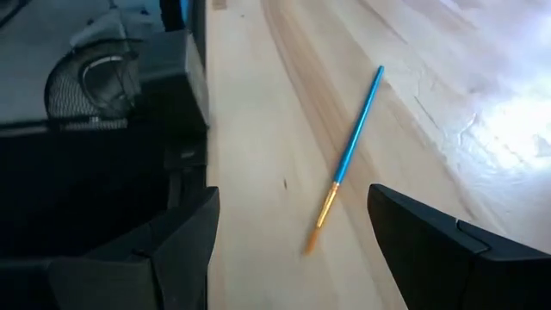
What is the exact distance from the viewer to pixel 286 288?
0.390ft

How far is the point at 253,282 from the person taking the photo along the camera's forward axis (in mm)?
121

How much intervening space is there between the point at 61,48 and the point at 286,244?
92.96 inches

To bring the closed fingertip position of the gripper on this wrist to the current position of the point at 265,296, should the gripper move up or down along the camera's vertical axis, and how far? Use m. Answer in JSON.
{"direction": "down", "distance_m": 0.041}

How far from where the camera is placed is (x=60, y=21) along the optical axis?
2.11m

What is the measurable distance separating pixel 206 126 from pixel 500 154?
0.18 metres

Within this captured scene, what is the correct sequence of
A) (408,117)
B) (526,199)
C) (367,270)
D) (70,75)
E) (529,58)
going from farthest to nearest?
1. (70,75)
2. (529,58)
3. (408,117)
4. (526,199)
5. (367,270)

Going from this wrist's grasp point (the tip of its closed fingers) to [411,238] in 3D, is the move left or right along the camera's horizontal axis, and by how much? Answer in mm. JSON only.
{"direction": "right", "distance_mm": 28}

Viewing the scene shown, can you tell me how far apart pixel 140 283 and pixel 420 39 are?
0.982ft

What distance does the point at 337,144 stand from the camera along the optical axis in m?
0.17

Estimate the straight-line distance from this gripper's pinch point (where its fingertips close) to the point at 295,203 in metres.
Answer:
0.04

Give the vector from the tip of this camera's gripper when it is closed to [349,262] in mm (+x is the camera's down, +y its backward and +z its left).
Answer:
(31, -17, -23)

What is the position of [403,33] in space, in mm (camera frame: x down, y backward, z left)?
(-117, -273, -126)

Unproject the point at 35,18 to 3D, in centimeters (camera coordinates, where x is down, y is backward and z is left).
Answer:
(-104.7, -217.1, 186.3)

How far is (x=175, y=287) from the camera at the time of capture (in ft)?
0.23

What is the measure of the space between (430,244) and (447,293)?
0.01 metres

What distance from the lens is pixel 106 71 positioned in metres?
0.86

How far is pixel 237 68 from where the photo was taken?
231mm

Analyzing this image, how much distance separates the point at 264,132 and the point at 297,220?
65 mm

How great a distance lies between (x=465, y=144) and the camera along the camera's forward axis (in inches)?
6.87

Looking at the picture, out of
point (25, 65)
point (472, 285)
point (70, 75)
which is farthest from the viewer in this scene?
point (25, 65)

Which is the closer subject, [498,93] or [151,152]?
[151,152]

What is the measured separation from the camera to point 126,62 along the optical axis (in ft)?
2.85

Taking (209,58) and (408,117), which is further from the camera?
(209,58)

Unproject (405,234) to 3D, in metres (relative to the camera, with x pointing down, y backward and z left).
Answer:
(0.024, -0.082, -0.039)

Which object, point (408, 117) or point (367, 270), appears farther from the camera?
point (408, 117)

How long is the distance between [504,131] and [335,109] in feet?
0.36
